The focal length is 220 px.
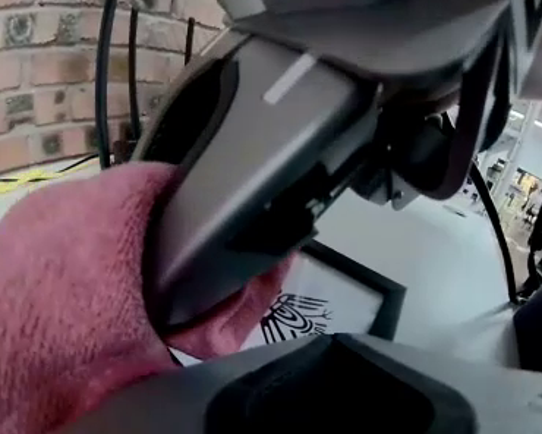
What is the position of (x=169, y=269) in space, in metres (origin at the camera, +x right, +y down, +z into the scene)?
(-0.030, 0.015, 0.064)

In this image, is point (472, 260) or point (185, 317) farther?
point (472, 260)

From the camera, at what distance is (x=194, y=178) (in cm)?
6.4

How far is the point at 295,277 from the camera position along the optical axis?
15.3 cm

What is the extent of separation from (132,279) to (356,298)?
0.428 ft

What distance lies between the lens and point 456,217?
0.35m

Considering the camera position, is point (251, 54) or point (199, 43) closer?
point (251, 54)

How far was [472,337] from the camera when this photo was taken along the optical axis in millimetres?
108

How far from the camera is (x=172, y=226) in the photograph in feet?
0.21

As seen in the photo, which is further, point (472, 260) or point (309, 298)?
point (472, 260)

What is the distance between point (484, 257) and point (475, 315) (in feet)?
0.51

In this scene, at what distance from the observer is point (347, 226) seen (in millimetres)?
248

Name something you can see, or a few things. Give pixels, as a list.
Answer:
- cloth (56,314)

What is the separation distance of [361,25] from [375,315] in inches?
5.81

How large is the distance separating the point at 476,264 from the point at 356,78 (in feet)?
0.98

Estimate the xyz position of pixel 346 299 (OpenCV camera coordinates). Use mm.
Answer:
(49, 56, 137)

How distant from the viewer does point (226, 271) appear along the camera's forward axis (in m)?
0.07

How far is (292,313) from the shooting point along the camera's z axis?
12.6 centimetres
